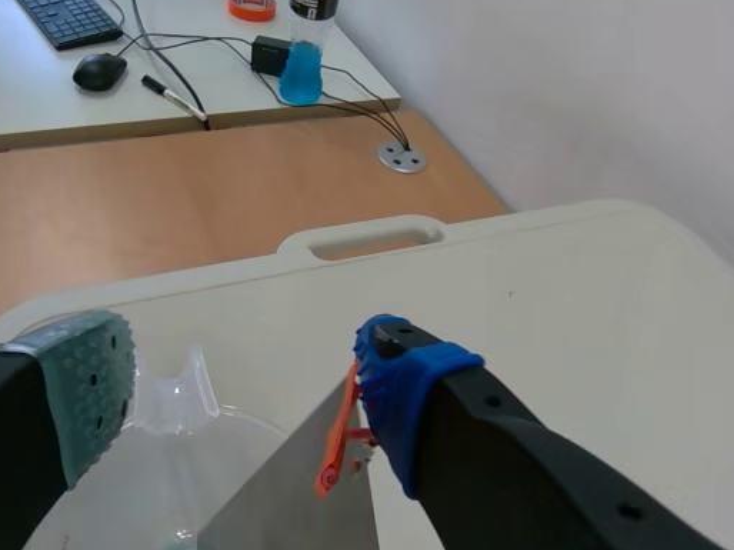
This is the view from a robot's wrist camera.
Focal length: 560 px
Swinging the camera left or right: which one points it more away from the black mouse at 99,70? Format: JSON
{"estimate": "right"}
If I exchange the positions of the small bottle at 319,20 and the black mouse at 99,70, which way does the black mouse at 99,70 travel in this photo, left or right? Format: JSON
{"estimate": "right"}
